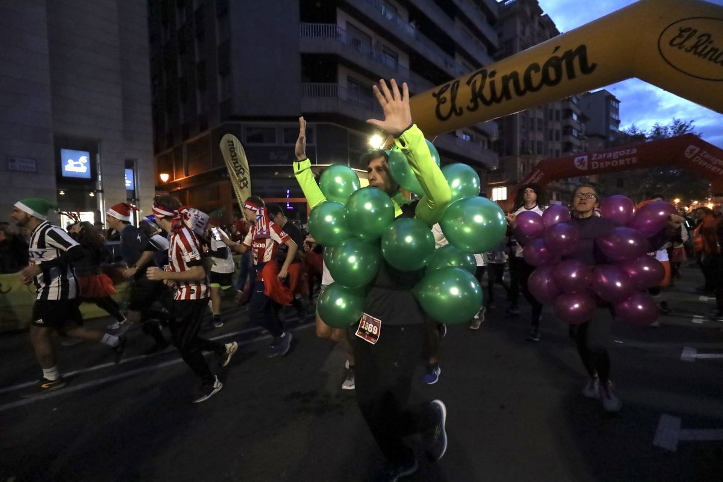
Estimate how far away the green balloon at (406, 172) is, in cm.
212.9
